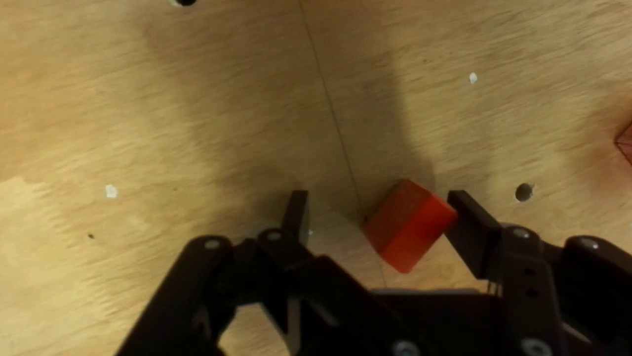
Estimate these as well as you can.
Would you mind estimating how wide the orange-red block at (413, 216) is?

I'd say 3.2cm.

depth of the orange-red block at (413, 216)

14.1cm from the camera.

